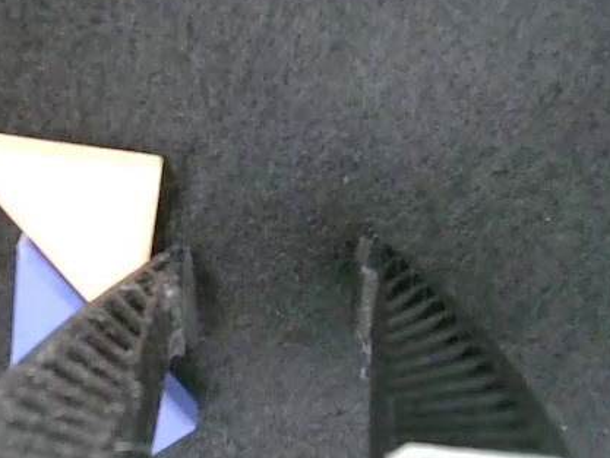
From this vantage point, how far off is the spot at pixel (410, 334)? I'd say 104 mm.
From where the camera is, is the spot at pixel (174, 18) the more distant one compared to the spot at pixel (275, 297)? nope
How far from the camera would you say the spot at pixel (424, 21) is? Roughly 110 mm from the viewpoint.
Please compute the straight-line distance between the spot at pixel (252, 343) and the spot at pixel (275, 297). Approximately 11 mm.
What's the range from the camera to the spot at pixel (364, 79)? About 113 mm from the camera.
Give me the range from the camera to the spot at pixel (234, 420). Approximately 136 mm.
From where this photo was taken, how far away is the spot at pixel (252, 343)? Somewhere near 130 mm.
